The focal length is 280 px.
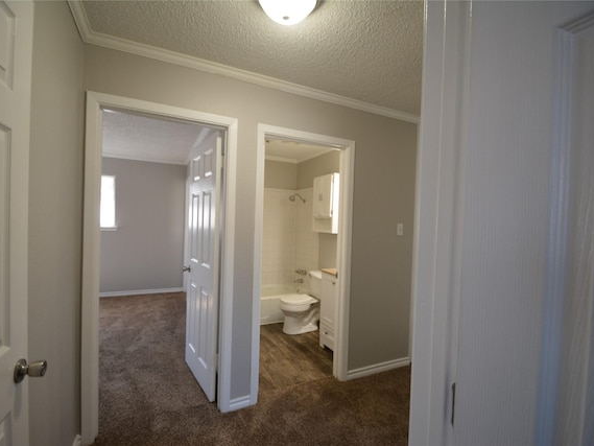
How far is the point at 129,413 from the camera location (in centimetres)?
200

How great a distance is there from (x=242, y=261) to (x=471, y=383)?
1758 mm

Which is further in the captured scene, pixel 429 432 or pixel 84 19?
pixel 84 19

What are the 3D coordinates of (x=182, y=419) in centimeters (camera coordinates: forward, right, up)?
(195, -79, -135)

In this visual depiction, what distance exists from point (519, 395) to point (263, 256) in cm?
426

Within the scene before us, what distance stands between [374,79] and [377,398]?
245 cm

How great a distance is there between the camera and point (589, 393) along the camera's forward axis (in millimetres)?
336

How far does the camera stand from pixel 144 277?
16.8 ft

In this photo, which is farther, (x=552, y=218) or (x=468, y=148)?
(x=468, y=148)

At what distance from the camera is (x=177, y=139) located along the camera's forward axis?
3.87 meters

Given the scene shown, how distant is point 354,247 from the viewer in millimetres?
2510

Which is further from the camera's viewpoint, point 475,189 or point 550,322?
point 475,189

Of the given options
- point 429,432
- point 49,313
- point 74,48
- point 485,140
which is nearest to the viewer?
point 485,140

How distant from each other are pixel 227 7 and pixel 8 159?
1191mm

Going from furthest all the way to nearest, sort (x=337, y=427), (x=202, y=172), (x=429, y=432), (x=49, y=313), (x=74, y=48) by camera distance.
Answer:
(x=202, y=172) → (x=337, y=427) → (x=74, y=48) → (x=49, y=313) → (x=429, y=432)

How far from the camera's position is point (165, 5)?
1.41 meters

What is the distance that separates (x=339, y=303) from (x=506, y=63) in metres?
2.33

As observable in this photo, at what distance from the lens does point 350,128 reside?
247cm

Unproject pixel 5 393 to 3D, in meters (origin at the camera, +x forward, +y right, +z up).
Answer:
(0.73, -0.74, -0.43)

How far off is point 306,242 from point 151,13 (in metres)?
3.49

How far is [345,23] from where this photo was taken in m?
1.50

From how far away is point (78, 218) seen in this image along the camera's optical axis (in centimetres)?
162

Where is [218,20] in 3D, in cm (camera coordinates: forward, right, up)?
(150, -41, 107)
